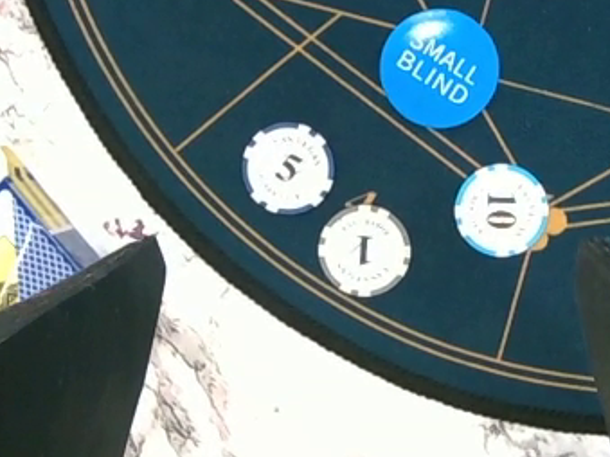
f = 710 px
will need to grip the round blue small-blind disc at (438, 56), how wide is it

4.9 centimetres.

What gripper opening do I need for the blue-and-white chip at (502, 200)?

4.0 centimetres.

If I'm looking through this camera, how far away is the blue-and-white chip at (502, 200)?

30.3 centimetres.

